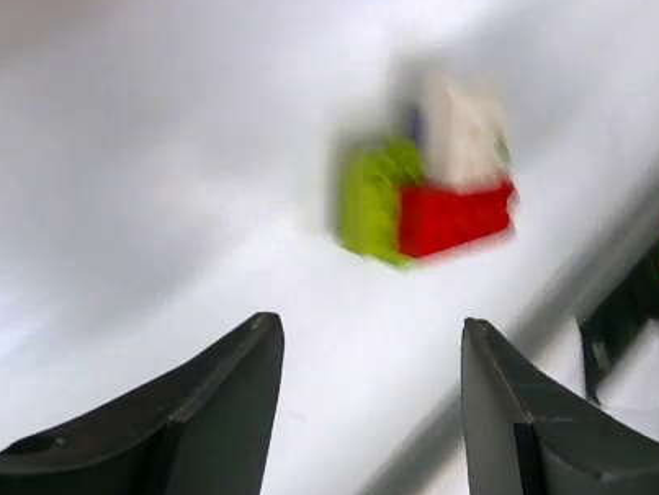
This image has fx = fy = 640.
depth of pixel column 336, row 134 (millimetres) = 293
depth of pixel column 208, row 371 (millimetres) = 108
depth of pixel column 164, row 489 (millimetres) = 79
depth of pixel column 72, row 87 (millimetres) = 219
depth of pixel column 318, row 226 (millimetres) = 301
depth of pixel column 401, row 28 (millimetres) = 299
